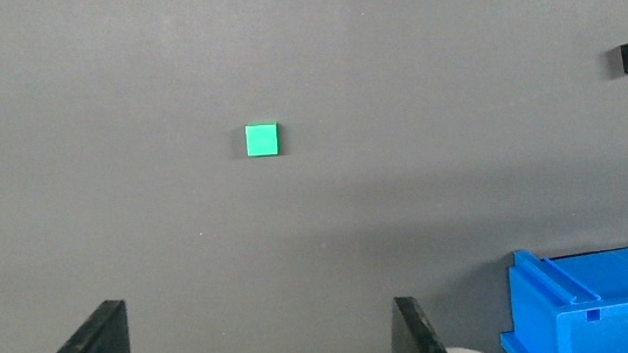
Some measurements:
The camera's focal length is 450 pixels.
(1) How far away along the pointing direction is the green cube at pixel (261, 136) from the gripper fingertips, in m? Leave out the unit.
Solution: 0.373
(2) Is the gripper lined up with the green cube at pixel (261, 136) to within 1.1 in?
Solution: No.
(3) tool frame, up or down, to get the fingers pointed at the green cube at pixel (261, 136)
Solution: up
